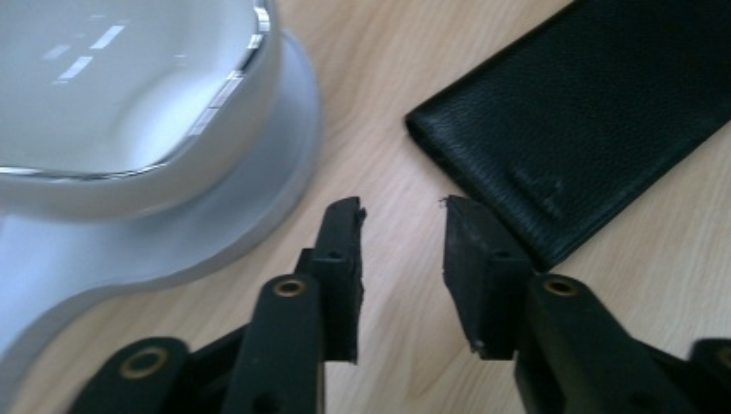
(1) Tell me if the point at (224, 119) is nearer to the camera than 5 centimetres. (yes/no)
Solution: no
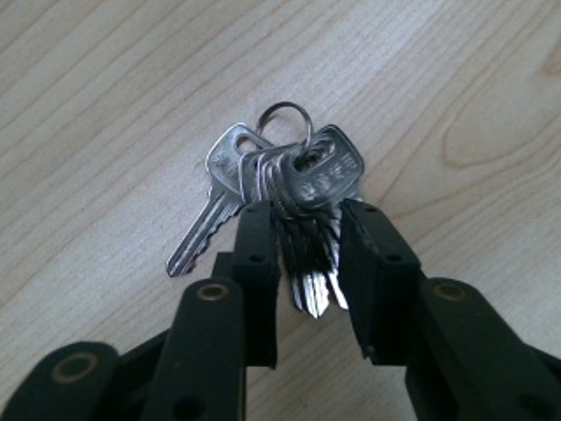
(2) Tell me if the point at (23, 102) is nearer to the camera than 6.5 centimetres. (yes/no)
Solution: no
